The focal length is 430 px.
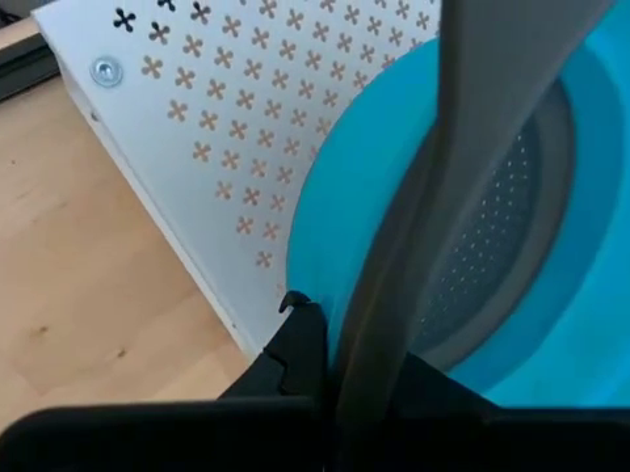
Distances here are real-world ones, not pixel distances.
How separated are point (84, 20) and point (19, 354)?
215 millimetres

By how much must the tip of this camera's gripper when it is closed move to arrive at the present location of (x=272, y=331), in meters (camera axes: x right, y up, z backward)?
(-0.019, -0.018, -0.059)

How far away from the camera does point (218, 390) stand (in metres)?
0.310

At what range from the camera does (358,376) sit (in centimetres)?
6.5

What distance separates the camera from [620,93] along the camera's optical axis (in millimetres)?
158

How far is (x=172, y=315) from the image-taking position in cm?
28.4

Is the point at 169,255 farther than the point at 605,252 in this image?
Yes

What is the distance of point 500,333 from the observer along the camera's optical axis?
195mm

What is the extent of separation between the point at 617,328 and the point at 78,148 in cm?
28.9

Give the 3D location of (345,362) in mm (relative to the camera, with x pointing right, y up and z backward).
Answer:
(5, -21, -69)

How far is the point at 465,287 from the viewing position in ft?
0.576

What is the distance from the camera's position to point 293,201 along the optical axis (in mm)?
163

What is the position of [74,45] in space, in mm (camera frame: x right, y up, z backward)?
(-72, 57, -121)

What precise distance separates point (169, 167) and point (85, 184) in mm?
139

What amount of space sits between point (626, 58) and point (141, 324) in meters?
0.280

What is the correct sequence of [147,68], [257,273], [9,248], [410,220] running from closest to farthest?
[410,220], [147,68], [257,273], [9,248]

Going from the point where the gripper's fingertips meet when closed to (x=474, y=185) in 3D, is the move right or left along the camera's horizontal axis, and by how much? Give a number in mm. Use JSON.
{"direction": "right", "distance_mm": 20}

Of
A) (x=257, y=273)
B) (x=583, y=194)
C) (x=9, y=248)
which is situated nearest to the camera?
(x=257, y=273)

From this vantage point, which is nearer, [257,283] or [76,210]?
[257,283]

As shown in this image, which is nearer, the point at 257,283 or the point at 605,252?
the point at 257,283

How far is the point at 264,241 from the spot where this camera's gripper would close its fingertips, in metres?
0.058

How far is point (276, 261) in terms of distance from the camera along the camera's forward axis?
0.540 ft

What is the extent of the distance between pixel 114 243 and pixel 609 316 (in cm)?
26.4

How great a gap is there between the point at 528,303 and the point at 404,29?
13.0 centimetres

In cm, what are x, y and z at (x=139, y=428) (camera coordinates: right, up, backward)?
(-1.5, -1.6, -3.4)

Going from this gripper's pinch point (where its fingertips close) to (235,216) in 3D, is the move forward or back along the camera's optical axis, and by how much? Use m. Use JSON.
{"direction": "forward", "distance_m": 0.044}

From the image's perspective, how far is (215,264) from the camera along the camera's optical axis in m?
0.154
